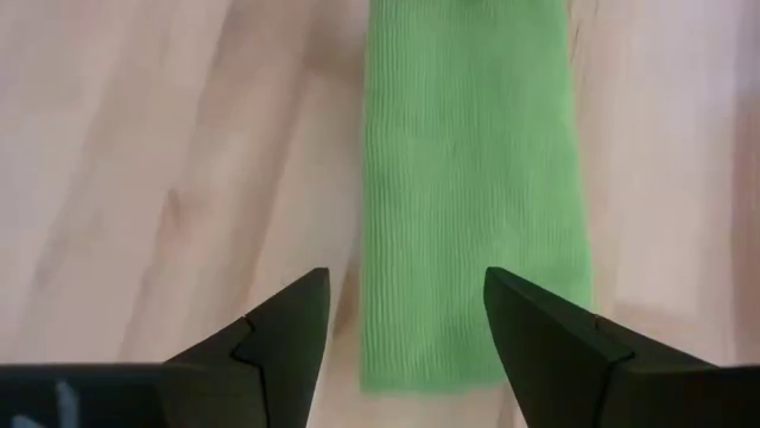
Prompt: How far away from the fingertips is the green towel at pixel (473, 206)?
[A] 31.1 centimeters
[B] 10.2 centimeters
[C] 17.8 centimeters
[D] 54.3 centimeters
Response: B

